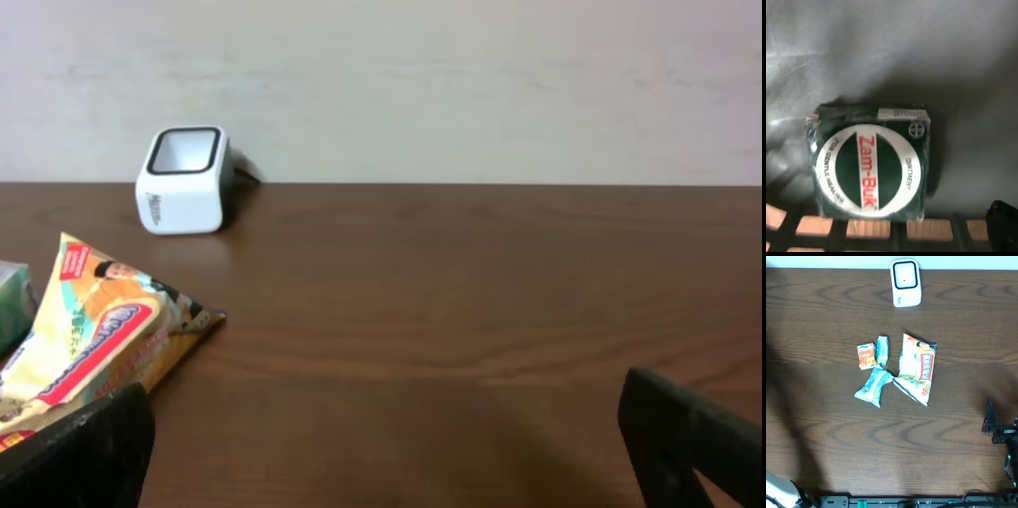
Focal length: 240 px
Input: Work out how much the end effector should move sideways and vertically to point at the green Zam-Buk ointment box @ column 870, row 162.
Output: Right by 0.1 cm, then up by 0.3 cm.
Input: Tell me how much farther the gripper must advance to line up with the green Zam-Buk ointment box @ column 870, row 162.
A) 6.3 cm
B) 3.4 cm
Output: B)
